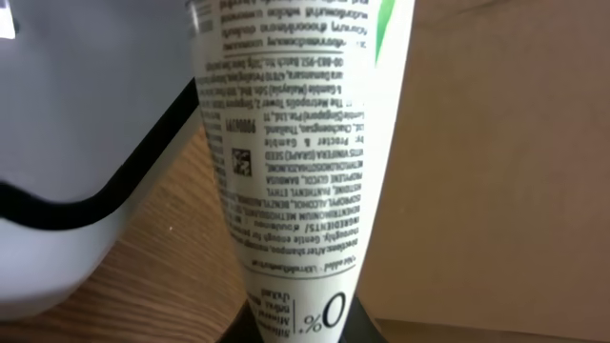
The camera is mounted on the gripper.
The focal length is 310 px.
<question>How far into the scene is pixel 72,176, counting from the camera in cm?</question>
<answer>7.4 cm</answer>
<question>Please determine whether pixel 606,162 is closer to the camera than pixel 523,77. Write 1 for yes and 0 for no.</question>
<answer>0</answer>
<question>What distance is pixel 456,30 from the camera at in cm?</question>
<answer>16.6 cm</answer>
<question>Depth order question: does pixel 467,261 come after pixel 213,214 going away from the camera? Write 1 for yes and 0 for no.</question>
<answer>1</answer>
<question>Pixel 55,283 is less than 3 cm from camera, true? Write 1 for yes and 0 for no.</question>
<answer>0</answer>
<question>What is the direct line distance between pixel 55,283 and pixel 606,162 in cm?</question>
<answer>32.1 cm</answer>
